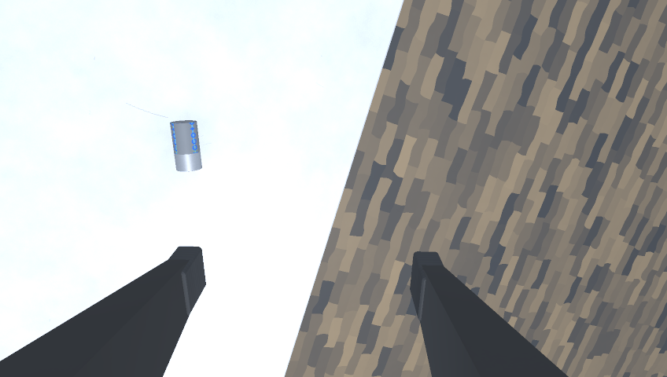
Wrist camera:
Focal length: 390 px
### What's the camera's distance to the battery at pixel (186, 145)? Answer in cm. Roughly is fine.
39 cm.

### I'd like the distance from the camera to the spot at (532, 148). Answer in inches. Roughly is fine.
56 in.

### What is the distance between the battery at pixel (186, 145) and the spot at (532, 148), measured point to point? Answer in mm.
1352 mm.

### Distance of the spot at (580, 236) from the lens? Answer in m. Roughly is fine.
1.59 m.

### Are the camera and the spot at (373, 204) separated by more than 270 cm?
No.

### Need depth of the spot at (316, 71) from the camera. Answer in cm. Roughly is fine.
43 cm.

